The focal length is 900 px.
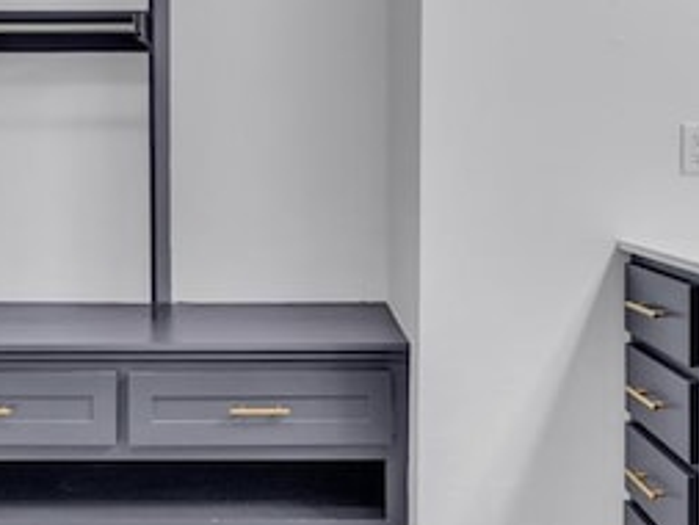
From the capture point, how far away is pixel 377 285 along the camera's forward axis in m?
2.94

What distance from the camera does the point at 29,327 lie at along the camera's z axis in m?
2.48

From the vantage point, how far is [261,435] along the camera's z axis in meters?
2.33

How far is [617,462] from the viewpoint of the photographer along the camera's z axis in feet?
7.16

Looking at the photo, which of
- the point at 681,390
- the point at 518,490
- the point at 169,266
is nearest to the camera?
the point at 681,390

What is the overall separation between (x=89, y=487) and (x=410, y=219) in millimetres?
1185

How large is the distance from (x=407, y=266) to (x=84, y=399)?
0.90 m

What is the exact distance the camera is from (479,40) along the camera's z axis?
2056 mm

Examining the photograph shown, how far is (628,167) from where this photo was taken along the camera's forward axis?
212 centimetres

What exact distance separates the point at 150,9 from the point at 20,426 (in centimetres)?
120

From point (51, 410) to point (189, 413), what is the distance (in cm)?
35

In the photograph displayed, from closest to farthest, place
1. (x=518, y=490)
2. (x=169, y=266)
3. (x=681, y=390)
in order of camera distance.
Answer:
(x=681, y=390) < (x=518, y=490) < (x=169, y=266)

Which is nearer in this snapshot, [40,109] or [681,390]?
[681,390]

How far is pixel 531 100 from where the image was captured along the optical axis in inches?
82.0

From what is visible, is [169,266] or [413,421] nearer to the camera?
[413,421]

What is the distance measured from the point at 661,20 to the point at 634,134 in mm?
269

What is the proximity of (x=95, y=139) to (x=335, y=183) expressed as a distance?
0.79 meters

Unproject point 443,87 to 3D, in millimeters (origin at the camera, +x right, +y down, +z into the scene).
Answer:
(214, -408, 2064)

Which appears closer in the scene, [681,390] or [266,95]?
[681,390]

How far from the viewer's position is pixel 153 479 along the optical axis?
261 cm

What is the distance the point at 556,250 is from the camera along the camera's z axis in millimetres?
2121

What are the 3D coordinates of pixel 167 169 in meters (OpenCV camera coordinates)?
(-0.54, -0.28, 2.61)

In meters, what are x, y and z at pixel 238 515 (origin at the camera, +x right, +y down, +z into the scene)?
(-0.29, 0.64, 2.36)
